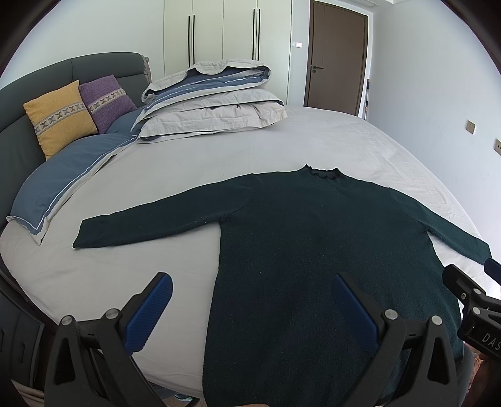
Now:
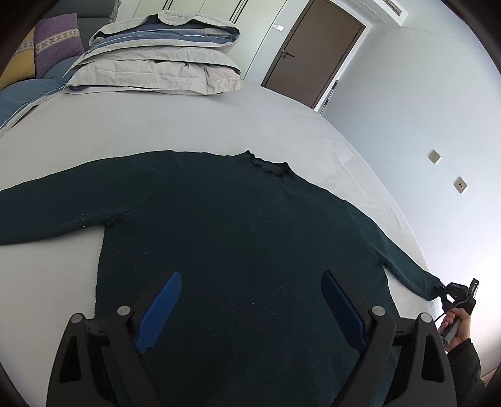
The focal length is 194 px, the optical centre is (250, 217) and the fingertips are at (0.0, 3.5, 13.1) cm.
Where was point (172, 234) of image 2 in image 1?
[266, 221]
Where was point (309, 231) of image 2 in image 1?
[359, 211]
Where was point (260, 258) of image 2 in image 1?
[325, 230]
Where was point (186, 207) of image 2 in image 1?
[272, 205]
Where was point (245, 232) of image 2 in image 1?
[313, 216]
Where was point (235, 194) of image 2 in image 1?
[303, 194]
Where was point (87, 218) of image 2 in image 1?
[207, 218]
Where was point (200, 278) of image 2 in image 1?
[288, 244]
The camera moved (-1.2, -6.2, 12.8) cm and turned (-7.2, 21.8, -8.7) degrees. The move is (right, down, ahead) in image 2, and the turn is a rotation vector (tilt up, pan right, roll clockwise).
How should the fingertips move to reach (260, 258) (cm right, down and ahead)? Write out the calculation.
Same point in image 1: (325, 230)
Lens distortion: small
With the camera's turn undone = (325, 230) rotated by (7.2, -21.8, 8.7) degrees = (247, 210)
Disparity in y = 210 − 258 = -48 px
Pixels from centre = 210 − 217 = -7 px
Depth = (focal length × move down − pixels from centre × move ahead) / disparity = (194 × (-6.2) − (-7) × 12.8) / (-48) = (-1202.8 − (-89.6)) / (-48) = -1113.2 / (-48) = 23.2 cm
Right of the camera = (x − centre x) × depth / focal length = (260 − 250) × 23.2 / 194 = 1.2 cm
Down from the camera = (y − centre y) × depth / focal length = (258 − 217) × 23.2 / 194 = 4.9 cm
From the fingertips = (right, down, depth) − fingertips = (1.2, 4.9, 23.2) − (0.0, 3.5, 13.1) = (1.2, 1.4, 10.1) cm
Is that point where the fingertips would close? no
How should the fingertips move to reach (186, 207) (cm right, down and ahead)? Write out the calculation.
Same point in image 1: (272, 205)
Lens distortion: small
With the camera's turn undone = (272, 205) rotated by (7.2, -21.8, 8.7) degrees = (200, 177)
Disparity in y = 177 − 207 = -30 px
Pixels from centre = 177 − 217 = -40 px
Depth = (focal length × move down − pixels from centre × move ahead) / disparity = (194 × (-6.2) − (-40) × 12.8) / (-30) = (-1202.8 − (-512)) / (-30) = -690.8 / (-30) = 23.0 cm
Right of the camera ≈ -7.8 cm
Down from the camera ≈ -1.2 cm
From the fingertips = (right, down, depth) − fingertips = (-7.8, -1.2, 23.0) − (0.0, 3.5, 13.1) = (-7.8, -4.7, 9.9) cm
Is that point where the fingertips would close? no
